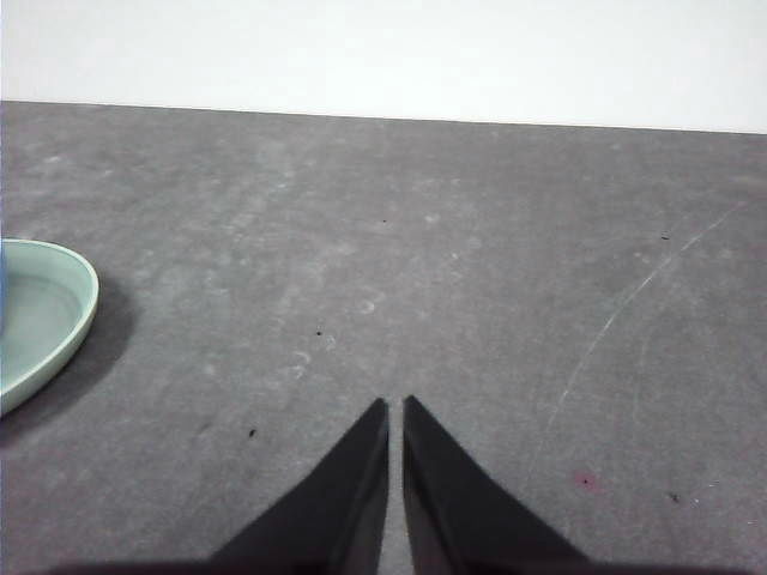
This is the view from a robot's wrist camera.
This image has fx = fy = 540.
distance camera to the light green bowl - 36.4 centimetres
